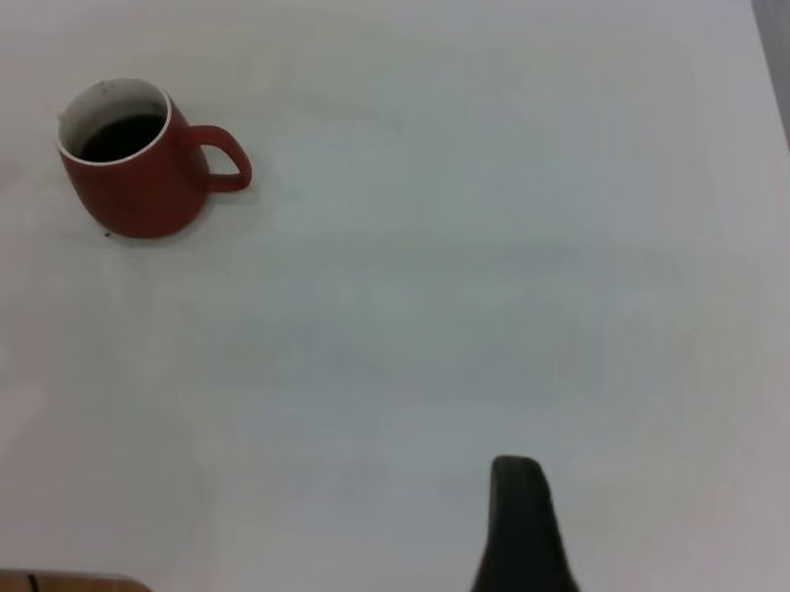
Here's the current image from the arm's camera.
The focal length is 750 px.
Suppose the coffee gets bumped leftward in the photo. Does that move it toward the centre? no
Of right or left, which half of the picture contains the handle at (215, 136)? left
